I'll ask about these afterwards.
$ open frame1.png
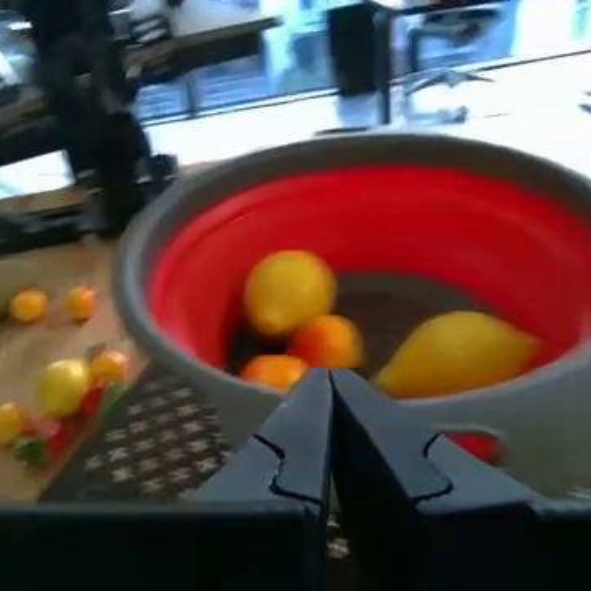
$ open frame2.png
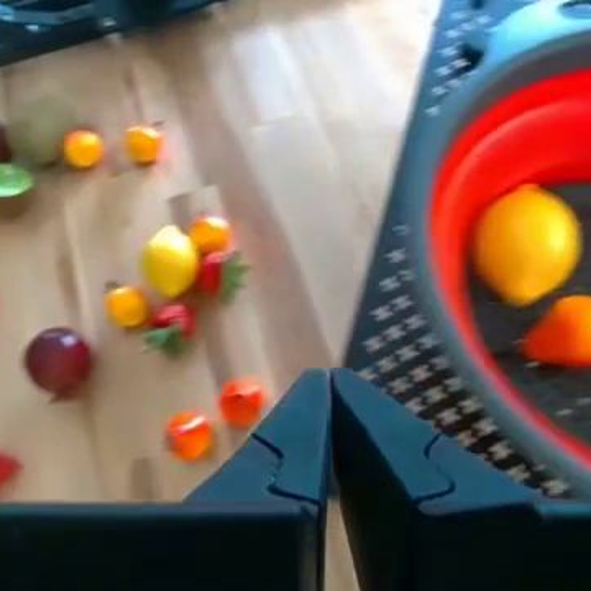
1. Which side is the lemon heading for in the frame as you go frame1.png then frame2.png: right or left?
Right.
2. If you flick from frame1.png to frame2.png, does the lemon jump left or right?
Right.
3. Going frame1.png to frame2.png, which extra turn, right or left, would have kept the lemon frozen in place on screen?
Right.
